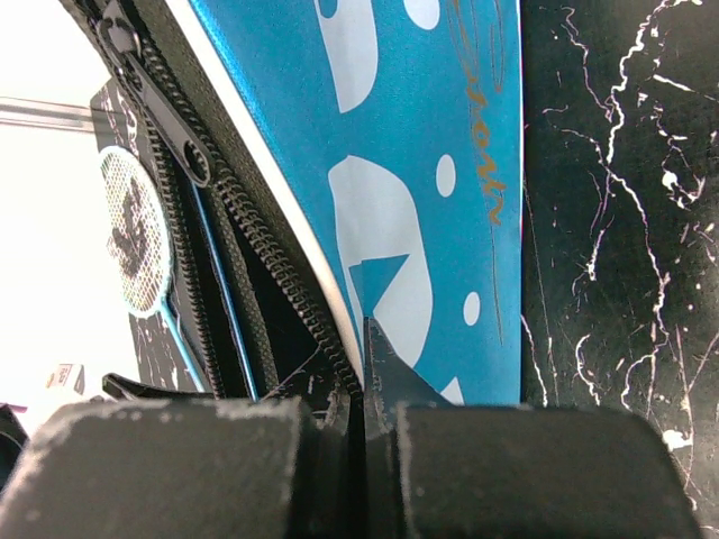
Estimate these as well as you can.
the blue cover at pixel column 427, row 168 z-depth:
171 millimetres
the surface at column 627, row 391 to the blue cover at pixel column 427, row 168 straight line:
167 millimetres
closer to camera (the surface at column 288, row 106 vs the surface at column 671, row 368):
the surface at column 288, row 106
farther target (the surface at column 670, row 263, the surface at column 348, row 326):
the surface at column 670, row 263
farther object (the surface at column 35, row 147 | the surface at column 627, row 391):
the surface at column 35, row 147
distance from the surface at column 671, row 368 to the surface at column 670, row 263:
53 millimetres
